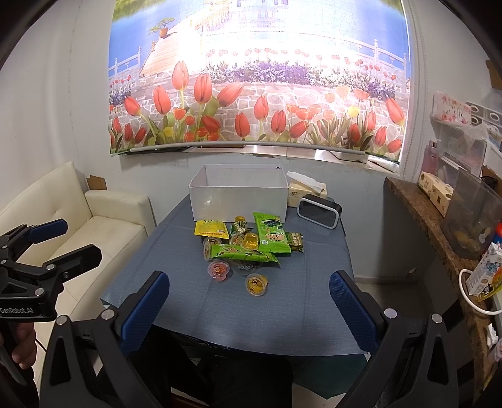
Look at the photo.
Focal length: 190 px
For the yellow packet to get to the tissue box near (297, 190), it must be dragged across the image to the right.
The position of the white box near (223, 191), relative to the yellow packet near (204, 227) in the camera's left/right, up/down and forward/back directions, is 5.1 centimeters to the right, 9.9 centimeters up and 1.7 centimeters forward.
